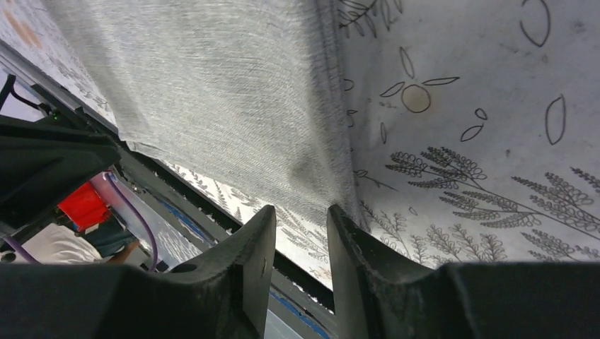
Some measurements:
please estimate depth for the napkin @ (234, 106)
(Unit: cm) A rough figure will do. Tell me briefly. From the lens, the napkin @ (234, 106) is about 16 cm away.
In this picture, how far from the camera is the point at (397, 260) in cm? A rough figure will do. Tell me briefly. The point at (397, 260) lies at roughly 8 cm from the camera.
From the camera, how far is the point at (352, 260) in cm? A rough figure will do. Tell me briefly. The point at (352, 260) sits 8 cm from the camera.
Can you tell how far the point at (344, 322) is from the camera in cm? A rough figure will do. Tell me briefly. The camera sees the point at (344, 322) at a depth of 9 cm.
